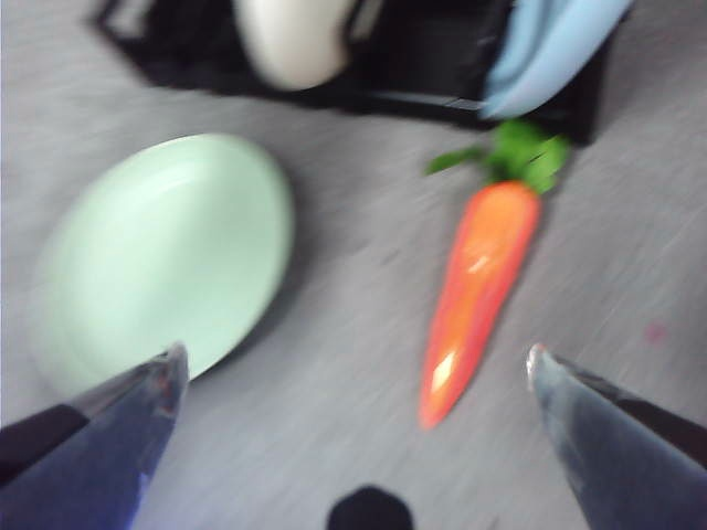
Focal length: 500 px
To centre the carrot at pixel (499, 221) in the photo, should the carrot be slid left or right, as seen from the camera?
Left.
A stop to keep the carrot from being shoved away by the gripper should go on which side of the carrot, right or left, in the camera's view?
Right.
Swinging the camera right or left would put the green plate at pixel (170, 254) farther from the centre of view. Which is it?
Right.
